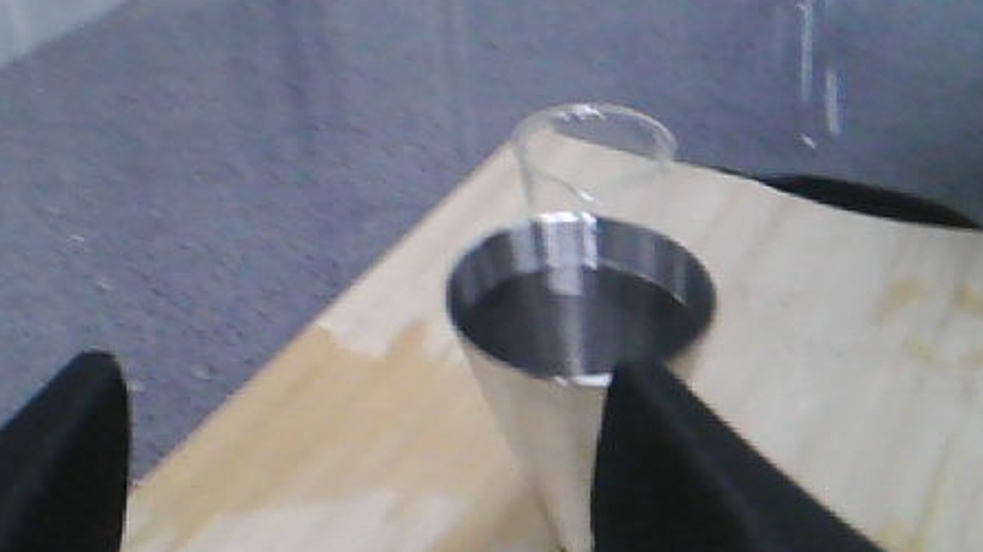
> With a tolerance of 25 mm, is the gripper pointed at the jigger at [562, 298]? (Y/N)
N
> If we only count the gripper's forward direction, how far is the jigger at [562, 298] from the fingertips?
87 mm
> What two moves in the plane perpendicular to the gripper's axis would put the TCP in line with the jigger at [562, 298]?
39 mm to the right, then 34 mm down
